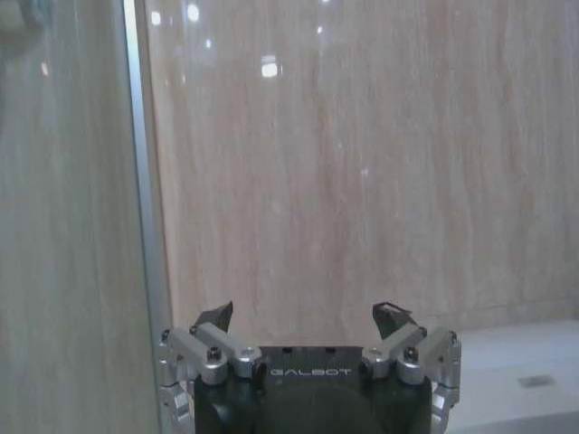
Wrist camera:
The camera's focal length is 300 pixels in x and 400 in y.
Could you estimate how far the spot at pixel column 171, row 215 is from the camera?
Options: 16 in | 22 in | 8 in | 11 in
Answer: 22 in
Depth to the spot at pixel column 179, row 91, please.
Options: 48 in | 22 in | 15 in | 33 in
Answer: 22 in
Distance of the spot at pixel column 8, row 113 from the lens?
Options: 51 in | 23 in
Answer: 23 in
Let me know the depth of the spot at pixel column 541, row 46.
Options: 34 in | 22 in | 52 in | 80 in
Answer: 22 in
